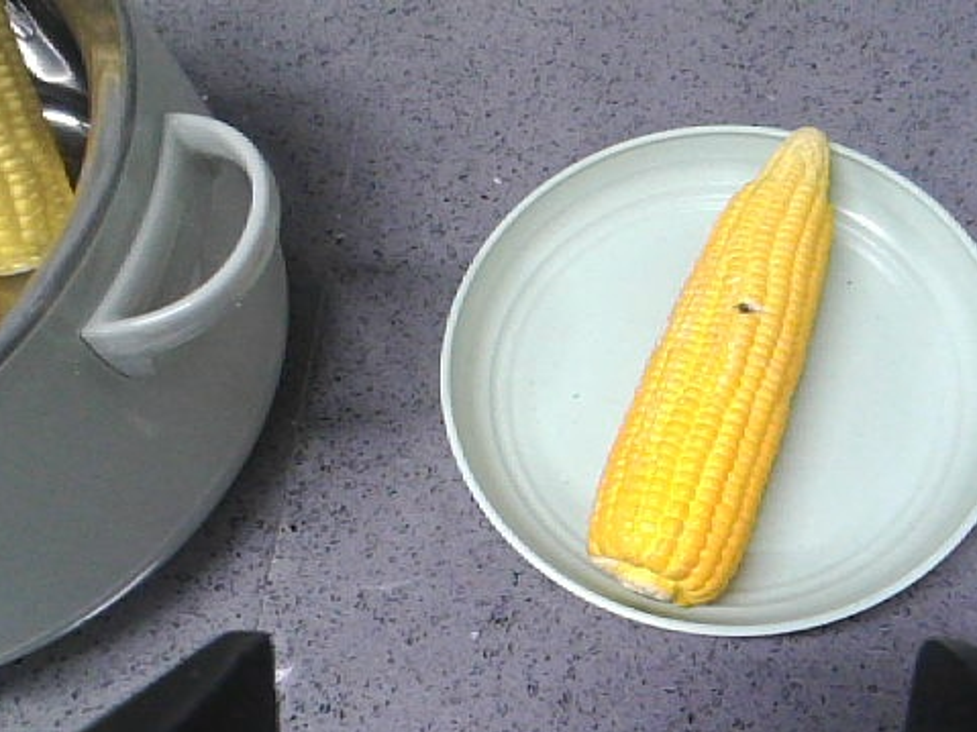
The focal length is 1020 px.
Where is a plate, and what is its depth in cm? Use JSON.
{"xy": [894, 457], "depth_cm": 35.0}
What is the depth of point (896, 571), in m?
0.324
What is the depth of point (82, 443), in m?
0.274
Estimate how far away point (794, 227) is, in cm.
34.2
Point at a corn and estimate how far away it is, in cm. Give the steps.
Pixel: (694, 449)
Endpoints: (663, 337), (793, 385)
Size in the image = √((793 − 663)² + (385 − 337)²) = 139 px
Physical size ≈ 4.5 cm
Depth = focal length × physical size ÷ size in the image = 1020 × 4.5 ÷ 139 = 33.0 cm
